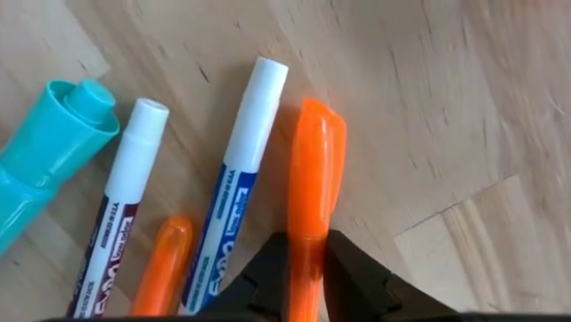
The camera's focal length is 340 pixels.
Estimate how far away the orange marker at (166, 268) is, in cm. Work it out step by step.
Actual span: about 1.1 cm
Endpoints: (149, 263), (182, 274)
Span in pixels = sqrt((182 - 149)^2 + (274 - 263)^2) = 35 px
Depth = focal length * actual span / span in pixels = 340 * 1.1 / 35 = 10.7 cm
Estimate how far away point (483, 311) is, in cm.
12.4
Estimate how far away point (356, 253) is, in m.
0.09
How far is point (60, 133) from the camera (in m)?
0.08
